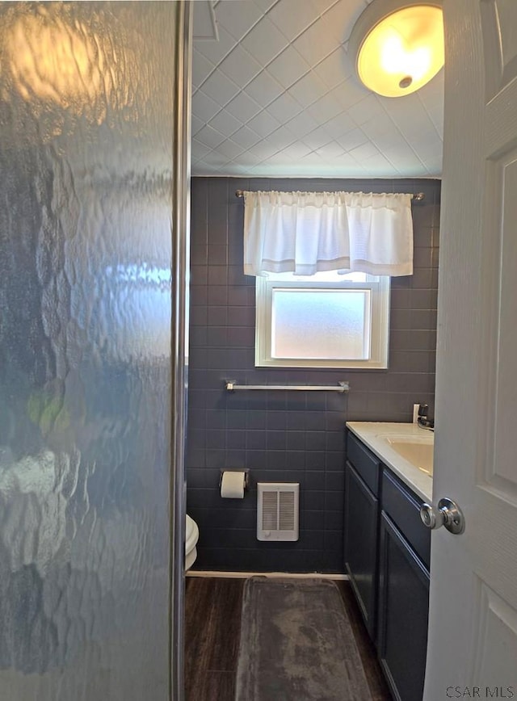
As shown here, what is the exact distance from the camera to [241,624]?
61.2 inches

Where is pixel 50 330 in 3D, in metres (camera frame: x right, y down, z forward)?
(-0.17, -0.02, 0.27)

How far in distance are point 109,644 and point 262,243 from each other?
1799 millimetres

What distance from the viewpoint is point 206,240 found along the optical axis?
77.1 inches

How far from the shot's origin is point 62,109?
271 millimetres

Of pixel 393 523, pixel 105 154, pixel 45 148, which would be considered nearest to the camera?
pixel 45 148

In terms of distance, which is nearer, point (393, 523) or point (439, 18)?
point (439, 18)

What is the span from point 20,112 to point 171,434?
0.48m

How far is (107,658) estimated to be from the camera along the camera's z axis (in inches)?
14.7

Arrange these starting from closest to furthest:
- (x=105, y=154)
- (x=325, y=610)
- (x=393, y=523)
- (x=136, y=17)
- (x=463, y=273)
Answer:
(x=105, y=154) < (x=136, y=17) < (x=463, y=273) < (x=393, y=523) < (x=325, y=610)

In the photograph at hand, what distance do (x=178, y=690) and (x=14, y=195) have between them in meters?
0.87

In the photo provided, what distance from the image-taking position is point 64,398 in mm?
288

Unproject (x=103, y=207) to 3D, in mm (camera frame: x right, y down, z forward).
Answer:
(-160, -148, 346)

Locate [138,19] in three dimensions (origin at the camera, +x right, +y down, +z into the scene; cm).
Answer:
(-15, -42, 42)

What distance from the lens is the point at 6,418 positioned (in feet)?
0.74

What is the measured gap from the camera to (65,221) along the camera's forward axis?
0.28 m

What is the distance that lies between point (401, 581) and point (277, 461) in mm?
917

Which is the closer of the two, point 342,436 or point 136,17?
point 136,17

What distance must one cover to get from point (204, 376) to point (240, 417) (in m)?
0.32

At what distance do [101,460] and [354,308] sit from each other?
187 cm

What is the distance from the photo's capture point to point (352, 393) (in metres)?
1.96

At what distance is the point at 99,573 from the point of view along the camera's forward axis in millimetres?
350

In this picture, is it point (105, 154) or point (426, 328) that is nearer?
point (105, 154)
